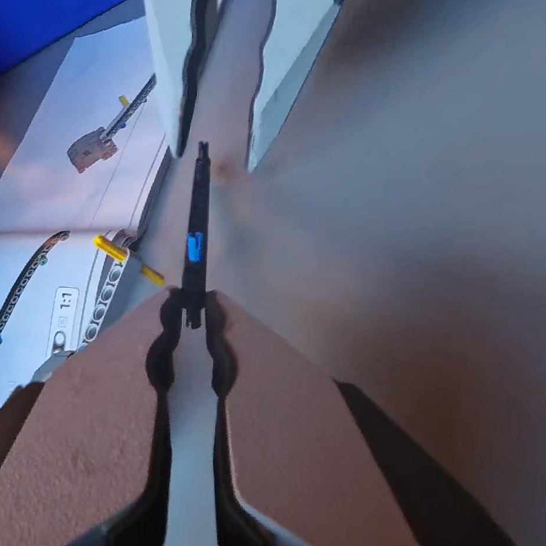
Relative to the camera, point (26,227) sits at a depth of 26.1 cm.
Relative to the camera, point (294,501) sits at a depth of 6.9 cm.
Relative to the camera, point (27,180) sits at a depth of 28.8 cm.
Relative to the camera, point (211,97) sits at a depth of 28.3 cm.
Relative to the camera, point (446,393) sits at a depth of 16.0 cm.
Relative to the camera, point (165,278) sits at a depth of 21.7 cm.
